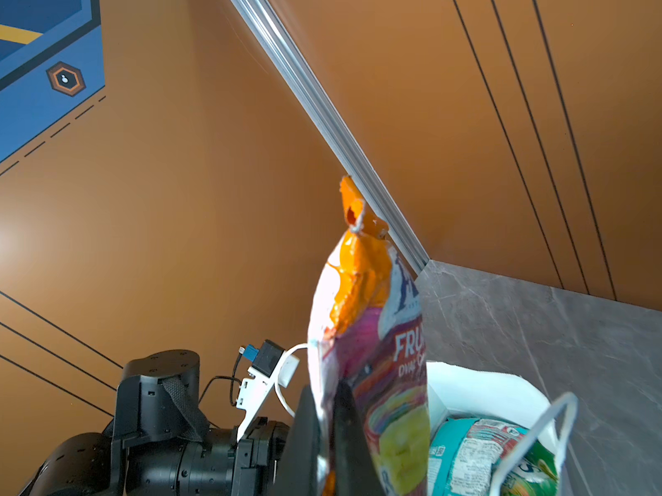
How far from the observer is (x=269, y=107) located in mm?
586

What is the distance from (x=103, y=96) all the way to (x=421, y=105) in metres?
0.534

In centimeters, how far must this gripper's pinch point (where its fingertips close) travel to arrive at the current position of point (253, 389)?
24.7

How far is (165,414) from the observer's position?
265 mm

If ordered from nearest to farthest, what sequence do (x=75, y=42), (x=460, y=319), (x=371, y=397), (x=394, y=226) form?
(x=371, y=397) < (x=75, y=42) < (x=460, y=319) < (x=394, y=226)

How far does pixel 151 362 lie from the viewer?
286mm

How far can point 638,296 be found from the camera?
44.8 cm

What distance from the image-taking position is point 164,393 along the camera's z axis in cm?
26.3

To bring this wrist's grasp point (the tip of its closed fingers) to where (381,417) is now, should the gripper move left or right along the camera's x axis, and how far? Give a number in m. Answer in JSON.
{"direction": "right", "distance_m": 0.020}

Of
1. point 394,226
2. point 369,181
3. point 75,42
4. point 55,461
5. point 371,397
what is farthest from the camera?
point 394,226

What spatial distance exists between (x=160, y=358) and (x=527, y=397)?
1.201ft

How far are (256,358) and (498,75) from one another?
1.441 ft

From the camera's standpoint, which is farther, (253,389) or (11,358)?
(11,358)

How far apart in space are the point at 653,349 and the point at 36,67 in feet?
3.288

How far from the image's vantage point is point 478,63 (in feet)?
1.182

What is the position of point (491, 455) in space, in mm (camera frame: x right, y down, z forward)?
(166, 201, 296)

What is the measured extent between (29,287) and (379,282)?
619 millimetres

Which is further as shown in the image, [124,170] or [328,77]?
[328,77]

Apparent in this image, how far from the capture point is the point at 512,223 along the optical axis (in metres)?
0.514

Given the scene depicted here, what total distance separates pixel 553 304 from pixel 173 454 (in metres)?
0.639

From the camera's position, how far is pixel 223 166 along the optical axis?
21.99 inches

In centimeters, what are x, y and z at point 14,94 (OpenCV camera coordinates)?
(-47.8, -21.9, 40.5)

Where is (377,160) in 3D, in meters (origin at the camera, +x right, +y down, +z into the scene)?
(0.110, -0.194, 0.656)

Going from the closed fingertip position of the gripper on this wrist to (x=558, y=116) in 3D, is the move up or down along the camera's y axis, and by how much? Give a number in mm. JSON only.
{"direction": "up", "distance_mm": 199}

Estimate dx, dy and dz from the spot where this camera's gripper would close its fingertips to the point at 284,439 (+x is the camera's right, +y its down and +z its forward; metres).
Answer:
(-0.045, 0.132, 0.188)

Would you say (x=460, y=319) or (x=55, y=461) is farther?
(x=460, y=319)

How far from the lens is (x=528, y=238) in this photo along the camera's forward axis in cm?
51.4
